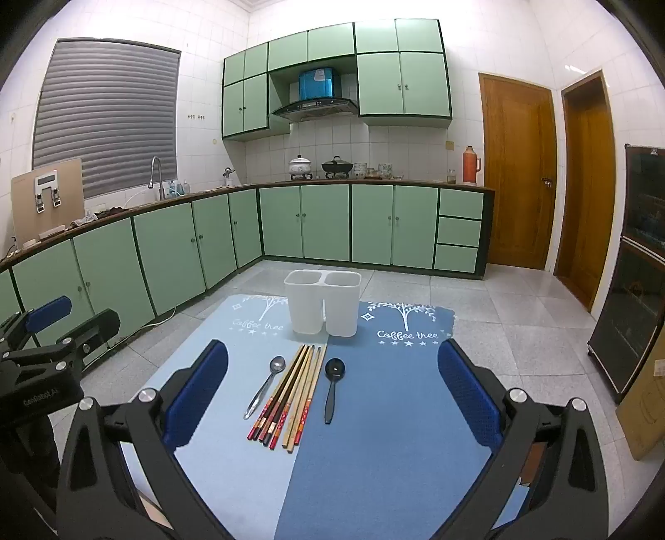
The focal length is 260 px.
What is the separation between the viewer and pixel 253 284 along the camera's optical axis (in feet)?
6.592

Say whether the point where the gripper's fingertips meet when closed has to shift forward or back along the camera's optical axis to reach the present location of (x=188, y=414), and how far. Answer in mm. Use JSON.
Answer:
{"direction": "back", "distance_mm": 60}

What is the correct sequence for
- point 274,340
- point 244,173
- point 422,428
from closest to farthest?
point 422,428, point 274,340, point 244,173

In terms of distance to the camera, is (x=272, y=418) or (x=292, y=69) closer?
(x=272, y=418)

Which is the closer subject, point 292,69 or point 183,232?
point 183,232

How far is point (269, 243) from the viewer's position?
8.214 ft

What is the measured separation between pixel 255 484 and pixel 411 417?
240 mm

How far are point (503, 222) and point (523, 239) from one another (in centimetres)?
31.3

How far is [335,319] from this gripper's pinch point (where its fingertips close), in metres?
0.388

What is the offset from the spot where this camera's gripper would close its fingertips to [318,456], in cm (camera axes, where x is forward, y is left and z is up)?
(13.9, 2.0, -20.4)

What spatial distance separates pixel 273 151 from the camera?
266.5cm

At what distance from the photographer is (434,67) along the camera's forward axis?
1470 millimetres

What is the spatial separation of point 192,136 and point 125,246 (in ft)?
4.811

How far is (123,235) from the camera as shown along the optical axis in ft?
3.619

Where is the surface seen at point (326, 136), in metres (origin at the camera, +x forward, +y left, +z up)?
(2.422, 0.080, 1.428)

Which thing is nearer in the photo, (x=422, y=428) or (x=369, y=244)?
(x=422, y=428)

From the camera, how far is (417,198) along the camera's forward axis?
1.885m

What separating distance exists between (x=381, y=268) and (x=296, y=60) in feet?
7.134

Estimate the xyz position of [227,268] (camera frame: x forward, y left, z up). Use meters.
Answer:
(2.043, 0.903, 0.029)

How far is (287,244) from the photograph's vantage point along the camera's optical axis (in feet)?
8.022

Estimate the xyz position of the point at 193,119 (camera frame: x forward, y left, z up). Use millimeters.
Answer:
(1910, 1394, 1512)

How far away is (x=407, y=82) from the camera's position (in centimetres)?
160.9

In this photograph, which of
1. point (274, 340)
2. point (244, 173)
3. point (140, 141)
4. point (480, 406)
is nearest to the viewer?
point (480, 406)

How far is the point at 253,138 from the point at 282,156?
0.418 meters

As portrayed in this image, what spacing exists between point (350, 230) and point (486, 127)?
1.727 metres

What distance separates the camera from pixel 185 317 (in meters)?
1.515

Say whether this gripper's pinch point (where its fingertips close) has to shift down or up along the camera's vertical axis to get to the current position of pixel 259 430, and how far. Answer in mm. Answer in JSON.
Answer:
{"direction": "down", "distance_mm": 190}
